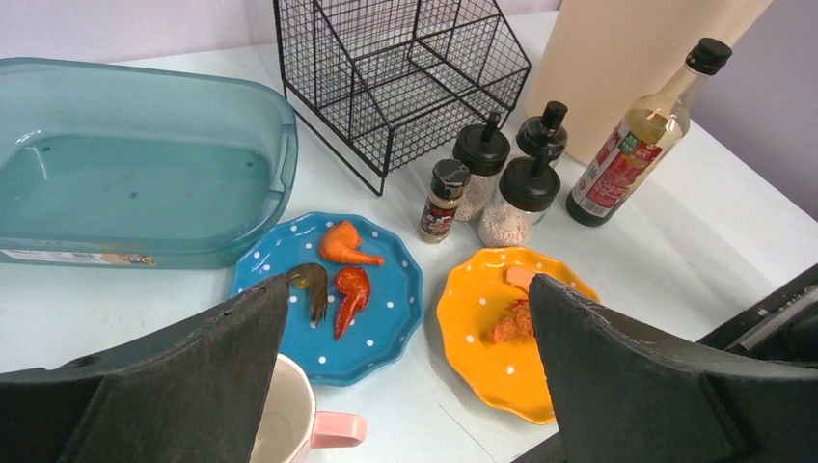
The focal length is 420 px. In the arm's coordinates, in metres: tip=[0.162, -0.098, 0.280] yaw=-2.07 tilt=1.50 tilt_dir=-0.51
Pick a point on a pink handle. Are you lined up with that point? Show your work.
Pink handle: at (339, 428)
Spot straight below the gripper: (365, 434)
Error right in the image ≈ -0.023 m
Error up in the image ≈ -0.015 m
Image right, in the arm's axes = (cos(yaw), sin(yaw)) = (cos(-2.07), sin(-2.07)) = (-0.479, -0.878)
Image up, in the arm's axes = (-sin(yaw), cos(yaw)) = (0.878, -0.479)
Move = error right × image right + error up × image up = -0.023 × (-0.479, -0.878) + (-0.015) × (0.878, -0.479) = (-0.002, 0.027) m
Target = tip + move = (0.162, -0.098) + (-0.002, 0.027) = (0.160, -0.071) m
Length of the move = √((-0.002)² + 0.027²) = 0.027 m
Lined up (within 0.02 m)? 0.027 ≥ 0.02, so no
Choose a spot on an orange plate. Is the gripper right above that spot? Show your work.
Orange plate: at (501, 368)
Spot straight below the gripper: (365, 434)
Error right in the image ≈ 0.133 m
Error up in the image ≈ 0.063 m
Image right, in the arm's axes = (cos(yaw), sin(yaw)) = (cos(-2.07), sin(-2.07)) = (-0.479, -0.878)
Image up, in the arm's axes = (-sin(yaw), cos(yaw)) = (0.878, -0.479)
Move = error right × image right + error up × image up = 0.133 × (-0.479, -0.878) + 0.063 × (0.878, -0.479) = (-0.008, -0.147) m
Target = tip + move = (0.162, -0.098) + (-0.008, -0.147) = (0.154, -0.245) m
Length of the move = √((-0.008)² + (-0.147)²) = 0.147 m
Lined up (within 0.02 m)? 0.147 ≥ 0.02, so no
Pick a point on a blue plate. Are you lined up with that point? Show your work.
Blue plate: at (336, 362)
Spot straight below the gripper: (365, 434)
Error right in the image ≈ -0.033 m
Error up in the image ≈ 0.062 m
Image right, in the arm's axes = (cos(yaw), sin(yaw)) = (cos(-2.07), sin(-2.07)) = (-0.479, -0.878)
Image up, in the arm's axes = (-sin(yaw), cos(yaw)) = (0.878, -0.479)
Move = error right × image right + error up × image up = -0.033 × (-0.479, -0.878) + 0.062 × (0.878, -0.479) = (0.070, -0.001) m
Target = tip + move = (0.162, -0.098) + (0.070, -0.001) = (0.232, -0.099) m
Length of the move = √(0.070² + (-0.001)²) = 0.070 m
Lined up (within 0.02 m)? 0.070 ≥ 0.02, so no
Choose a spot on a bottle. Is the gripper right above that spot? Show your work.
Bottle: at (654, 124)
Spot straight below the gripper: (365, 434)
Error right in the image ≈ 0.280 m
Error up in the image ≈ 0.280 m
Image right, in the arm's axes = (cos(yaw), sin(yaw)) = (cos(-2.07), sin(-2.07)) = (-0.479, -0.878)
Image up, in the arm's axes = (-sin(yaw), cos(yaw)) = (0.878, -0.479)
Move = error right × image right + error up × image up = 0.280 × (-0.479, -0.878) + 0.280 × (0.878, -0.479) = (0.112, -0.380) m
Target = tip + move = (0.162, -0.098) + (0.112, -0.380) = (0.274, -0.478) m
Length of the move = √(0.112² + (-0.380)²) = 0.396 m
Lined up (within 0.02 m)? 0.396 ≥ 0.02, so no
